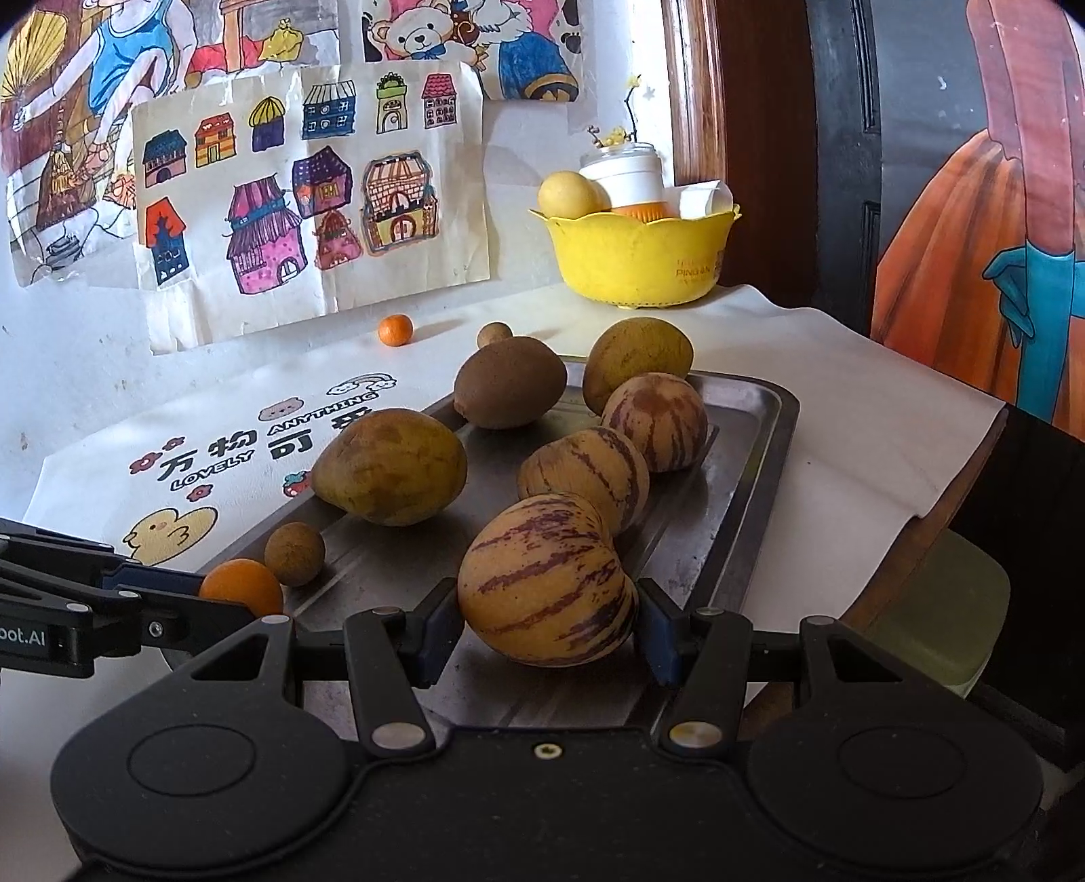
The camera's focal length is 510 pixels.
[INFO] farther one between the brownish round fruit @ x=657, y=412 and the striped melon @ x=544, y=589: brownish round fruit
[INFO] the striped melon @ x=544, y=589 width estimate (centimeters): 4
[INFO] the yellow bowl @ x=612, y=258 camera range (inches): 17
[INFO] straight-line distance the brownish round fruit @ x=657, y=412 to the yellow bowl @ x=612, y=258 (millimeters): 266
